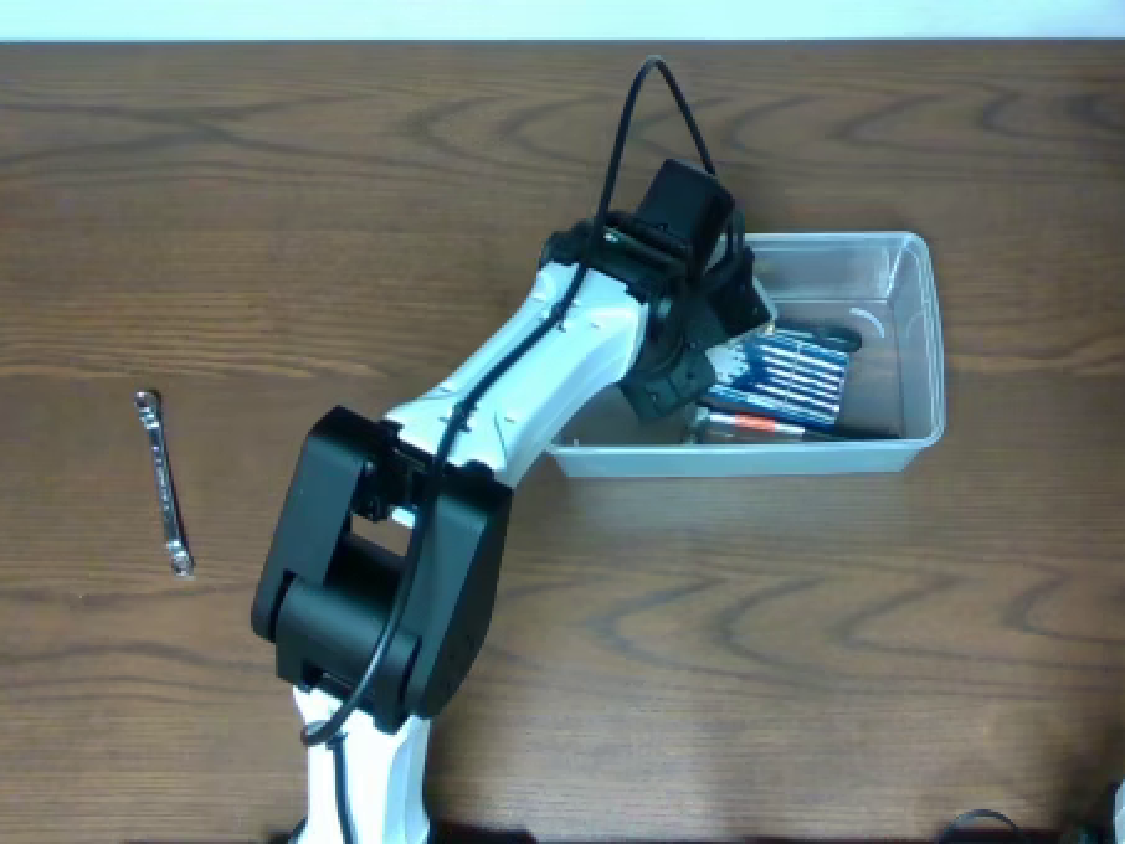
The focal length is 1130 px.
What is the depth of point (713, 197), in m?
0.73
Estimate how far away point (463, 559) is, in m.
0.48
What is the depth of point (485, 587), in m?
0.52
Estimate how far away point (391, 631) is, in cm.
50.4
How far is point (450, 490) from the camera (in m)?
0.48
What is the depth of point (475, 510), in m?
0.48
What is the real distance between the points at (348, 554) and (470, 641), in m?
0.07
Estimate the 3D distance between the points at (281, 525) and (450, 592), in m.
0.08
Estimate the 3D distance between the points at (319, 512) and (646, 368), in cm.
31.8
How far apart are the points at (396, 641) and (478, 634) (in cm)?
5.3
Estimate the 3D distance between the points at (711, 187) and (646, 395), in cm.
17.2
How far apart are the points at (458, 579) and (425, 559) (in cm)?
1.7
